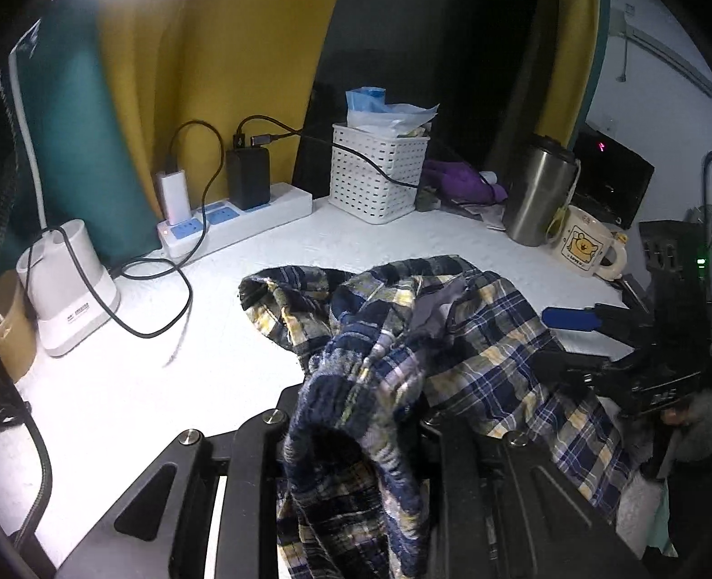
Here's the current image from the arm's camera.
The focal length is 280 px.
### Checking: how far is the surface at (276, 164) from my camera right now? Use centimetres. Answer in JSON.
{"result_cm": 32.4}

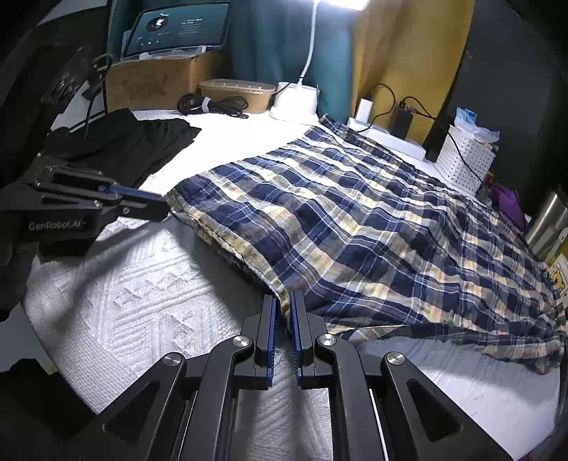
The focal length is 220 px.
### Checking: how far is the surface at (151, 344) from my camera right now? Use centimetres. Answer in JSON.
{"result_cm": 10.0}

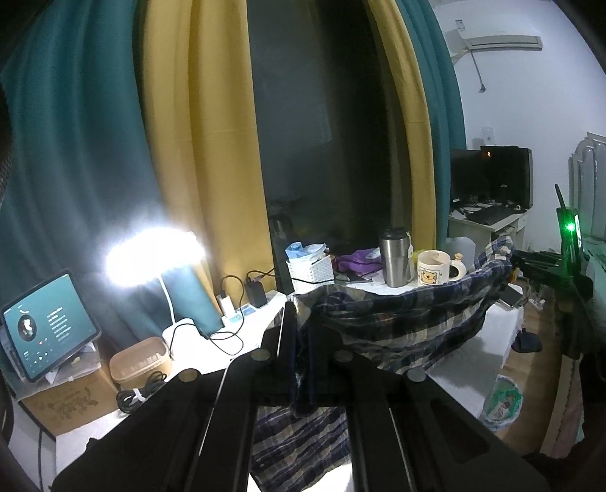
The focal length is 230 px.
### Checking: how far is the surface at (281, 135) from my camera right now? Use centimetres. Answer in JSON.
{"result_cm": 68.2}

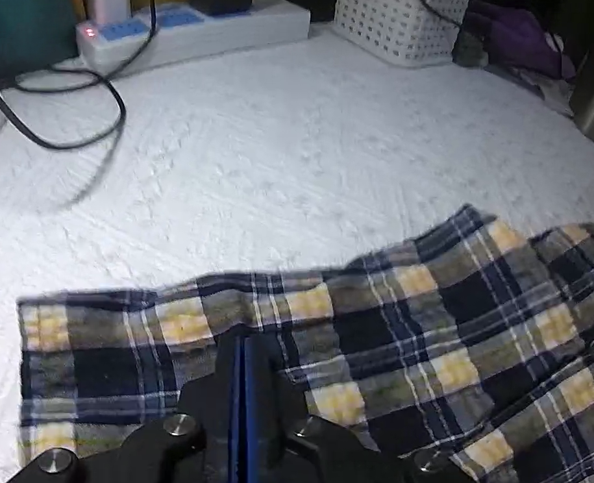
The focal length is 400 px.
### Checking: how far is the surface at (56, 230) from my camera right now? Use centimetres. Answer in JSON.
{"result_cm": 14.4}

